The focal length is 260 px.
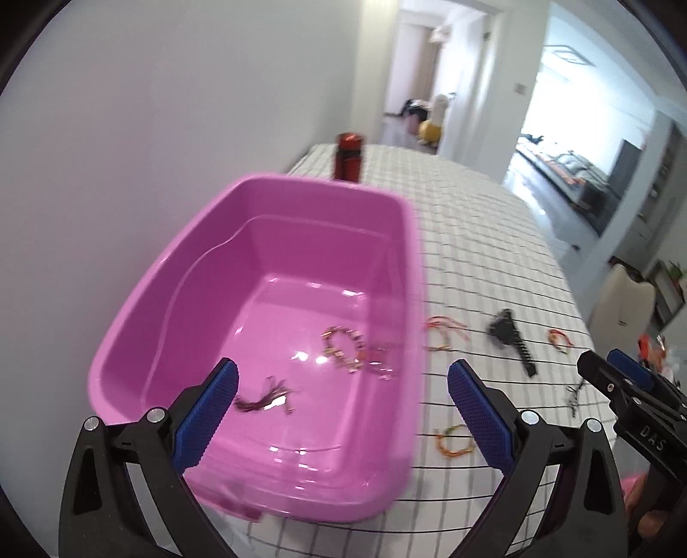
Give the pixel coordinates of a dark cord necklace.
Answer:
(262,399)

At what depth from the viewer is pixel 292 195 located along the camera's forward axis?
35.0 cm

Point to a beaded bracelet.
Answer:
(344,348)

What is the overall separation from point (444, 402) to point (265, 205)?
38.5 centimetres

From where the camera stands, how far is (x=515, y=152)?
5.557ft

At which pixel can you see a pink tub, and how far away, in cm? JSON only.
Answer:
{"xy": [404, 222], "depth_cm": 30.0}

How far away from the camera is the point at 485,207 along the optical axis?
2.453ft

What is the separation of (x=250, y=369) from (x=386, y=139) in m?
3.91

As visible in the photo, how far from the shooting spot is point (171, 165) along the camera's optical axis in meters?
0.29

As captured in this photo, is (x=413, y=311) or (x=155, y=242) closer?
(x=413, y=311)

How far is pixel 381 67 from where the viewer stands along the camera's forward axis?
4.824ft

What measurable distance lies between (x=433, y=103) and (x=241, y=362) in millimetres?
3944

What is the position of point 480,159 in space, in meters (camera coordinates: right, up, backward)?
(1.169, 1.094, -1.844)

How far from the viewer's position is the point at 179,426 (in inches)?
2.41

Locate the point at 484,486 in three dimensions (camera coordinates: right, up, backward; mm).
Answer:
(195, -273, -247)

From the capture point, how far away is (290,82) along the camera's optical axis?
1.892 ft

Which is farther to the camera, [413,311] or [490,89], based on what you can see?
[490,89]

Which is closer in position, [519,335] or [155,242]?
[155,242]

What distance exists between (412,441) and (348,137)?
567 millimetres

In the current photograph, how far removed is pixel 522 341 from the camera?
0.39 metres
